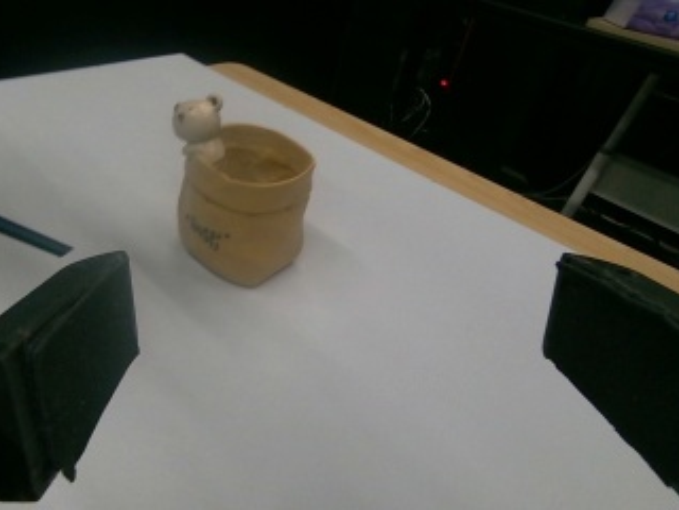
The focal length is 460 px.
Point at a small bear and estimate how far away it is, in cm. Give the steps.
Position in the image: (198, 113)
Endpoints: (196, 101), (199, 156)
Size in the image = sqrt((199 - 196)^2 + (156 - 101)^2) = 55 px
Real size ≈ 3.0 cm
Distance from the camera = focal length * real size / size in the image = 460 * 3.0 / 55 = 25.1 cm
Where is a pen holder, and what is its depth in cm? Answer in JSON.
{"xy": [245, 192], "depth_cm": 24.9}
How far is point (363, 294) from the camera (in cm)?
30.5
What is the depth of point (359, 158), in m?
0.457
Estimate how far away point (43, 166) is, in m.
0.368
